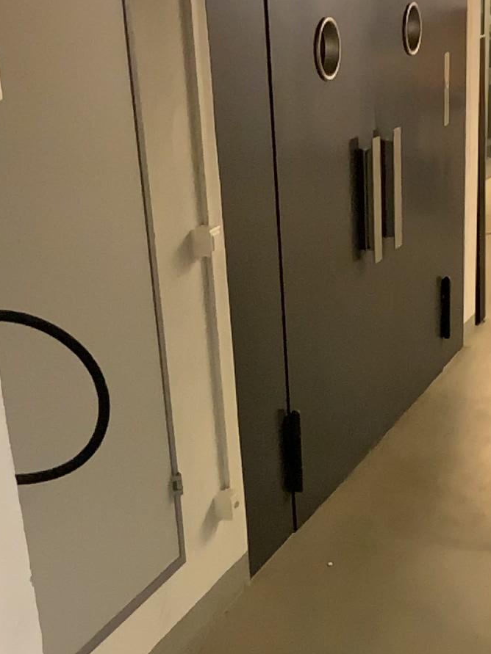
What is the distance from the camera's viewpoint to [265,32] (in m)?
3.54

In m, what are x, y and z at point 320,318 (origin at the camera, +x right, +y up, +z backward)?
(0.26, 0.03, -4.07)

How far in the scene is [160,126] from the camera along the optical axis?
300 centimetres

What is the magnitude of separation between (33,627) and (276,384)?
2049 millimetres

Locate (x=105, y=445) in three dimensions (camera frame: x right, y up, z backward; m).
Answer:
(-0.33, -0.28, -2.79)

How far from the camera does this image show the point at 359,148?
436 centimetres

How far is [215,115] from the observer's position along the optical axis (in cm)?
321

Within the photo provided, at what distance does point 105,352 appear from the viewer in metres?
2.80

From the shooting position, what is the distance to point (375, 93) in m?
4.52

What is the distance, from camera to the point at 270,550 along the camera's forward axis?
3.84 metres

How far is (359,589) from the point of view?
3602mm

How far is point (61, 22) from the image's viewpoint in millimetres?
2566

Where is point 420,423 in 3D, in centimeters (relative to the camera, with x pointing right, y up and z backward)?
(72, -40, -481)
